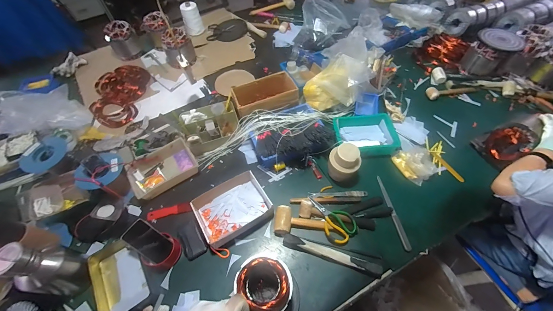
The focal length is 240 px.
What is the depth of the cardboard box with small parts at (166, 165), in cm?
94.5
